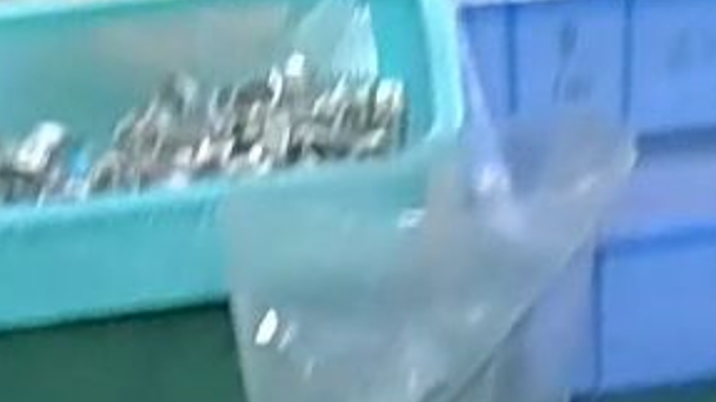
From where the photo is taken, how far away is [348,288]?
16.20 inches

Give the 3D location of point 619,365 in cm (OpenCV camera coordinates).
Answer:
(9.8, 6.2, 51.7)

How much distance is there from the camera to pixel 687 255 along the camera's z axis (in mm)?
494

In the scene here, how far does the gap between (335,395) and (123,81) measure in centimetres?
34.2

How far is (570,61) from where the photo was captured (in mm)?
653

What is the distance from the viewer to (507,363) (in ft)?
1.61

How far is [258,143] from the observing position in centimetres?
65.3

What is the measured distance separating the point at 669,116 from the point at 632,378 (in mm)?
193

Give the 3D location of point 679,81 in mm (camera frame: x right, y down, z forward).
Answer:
(154, -58, 665)

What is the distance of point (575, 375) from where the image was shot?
1.684ft

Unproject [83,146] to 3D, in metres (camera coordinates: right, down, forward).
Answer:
(-0.133, -0.026, 0.701)

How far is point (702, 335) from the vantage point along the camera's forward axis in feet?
1.69

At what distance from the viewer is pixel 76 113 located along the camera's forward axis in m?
0.71

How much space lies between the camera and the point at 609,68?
657 mm

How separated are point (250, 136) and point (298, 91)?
3.3 cm
